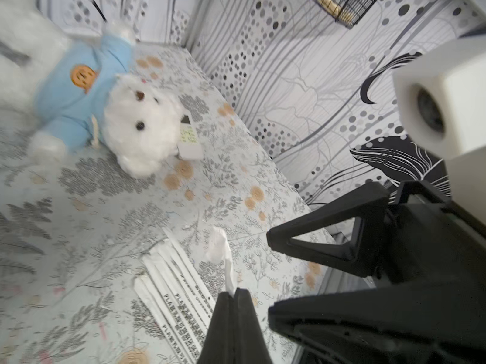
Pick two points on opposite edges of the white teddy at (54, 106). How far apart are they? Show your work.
Actual size ≈ 16.3 cm
Edges: (40, 160), (72, 40)
Size in pixels = sqrt((72 - 40)^2 + (160 - 40)^2) = 124 px
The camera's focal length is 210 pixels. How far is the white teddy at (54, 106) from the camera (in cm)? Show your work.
Distance from the camera = focal length * actual size / size in pixels = 210 * 16.3 / 124 = 27.6 cm
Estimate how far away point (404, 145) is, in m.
0.45
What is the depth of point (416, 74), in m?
0.07
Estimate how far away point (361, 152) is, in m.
0.51
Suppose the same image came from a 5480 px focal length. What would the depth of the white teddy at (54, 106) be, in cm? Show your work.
Distance from the camera = focal length * actual size / size in pixels = 5480 * 16.3 / 124 = 720.4 cm
